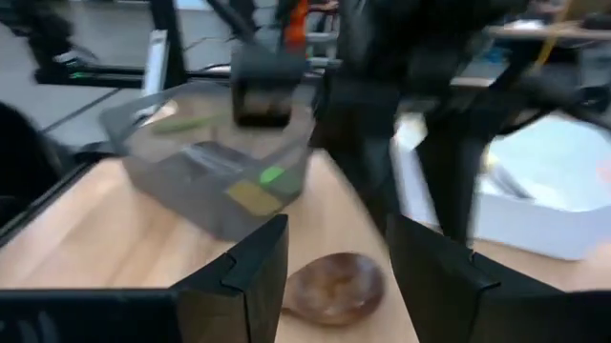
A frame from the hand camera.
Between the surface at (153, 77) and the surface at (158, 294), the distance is 56.1 cm.
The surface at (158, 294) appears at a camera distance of 3.4 cm.
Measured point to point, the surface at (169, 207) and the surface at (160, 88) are 29.4 cm apart.
